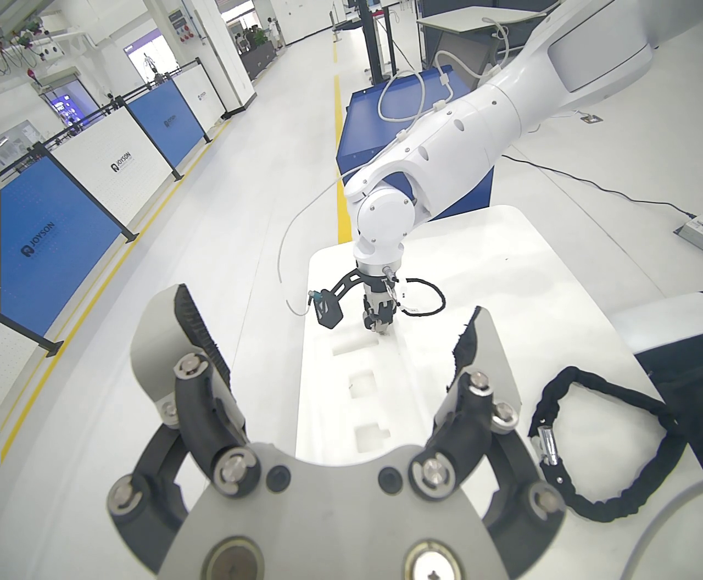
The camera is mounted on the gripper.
Find the distance between the surface at (220,64) and the camera.
(1) 10.56 metres
(2) 4.86 metres
Answer: (2)
Please estimate how far the surface at (220,64) lies from the surface at (88,281).
(1) 2.37 metres
(2) 4.96 metres
Answer: (2)
Straight-line distance, the surface at (255,202) to the surface at (272,296)?
(1) 2.30 metres
(2) 1.31 metres
Answer: (2)
